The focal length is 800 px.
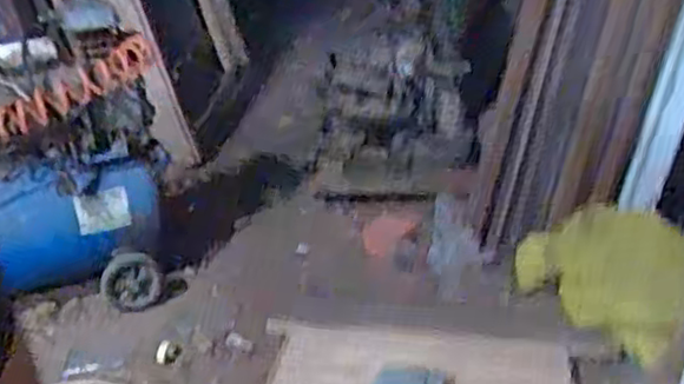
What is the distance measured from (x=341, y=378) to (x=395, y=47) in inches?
40.53

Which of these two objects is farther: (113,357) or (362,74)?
(362,74)

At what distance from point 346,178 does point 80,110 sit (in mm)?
727

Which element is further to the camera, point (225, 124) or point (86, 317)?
point (225, 124)

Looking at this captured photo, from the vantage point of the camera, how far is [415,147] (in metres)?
1.84

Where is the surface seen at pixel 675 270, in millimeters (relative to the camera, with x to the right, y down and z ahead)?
(569, 134, 1341)

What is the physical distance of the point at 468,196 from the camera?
1.74m

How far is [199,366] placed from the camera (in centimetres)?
138.3

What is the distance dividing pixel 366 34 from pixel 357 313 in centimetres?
86.9

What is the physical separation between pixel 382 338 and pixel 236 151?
3.229 feet

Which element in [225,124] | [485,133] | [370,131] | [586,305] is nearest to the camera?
[586,305]

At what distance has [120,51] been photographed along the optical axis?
54.96 inches

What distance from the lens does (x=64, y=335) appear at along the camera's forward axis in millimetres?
1429

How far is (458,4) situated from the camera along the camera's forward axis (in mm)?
1851

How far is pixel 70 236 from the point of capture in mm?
1503

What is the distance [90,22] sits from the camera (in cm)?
139.5

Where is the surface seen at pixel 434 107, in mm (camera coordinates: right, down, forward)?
(213, -194, 1820)

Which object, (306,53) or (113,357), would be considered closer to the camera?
(113,357)

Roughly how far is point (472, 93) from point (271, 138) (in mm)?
595

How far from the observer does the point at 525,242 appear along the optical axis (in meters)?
1.43

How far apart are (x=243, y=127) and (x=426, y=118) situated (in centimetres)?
56.3

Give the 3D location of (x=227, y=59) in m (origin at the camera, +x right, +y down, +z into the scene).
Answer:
(-0.326, -0.376, 2.270)

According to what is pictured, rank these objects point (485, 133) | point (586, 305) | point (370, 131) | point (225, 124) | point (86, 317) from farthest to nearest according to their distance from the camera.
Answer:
point (225, 124) > point (370, 131) > point (485, 133) > point (86, 317) > point (586, 305)
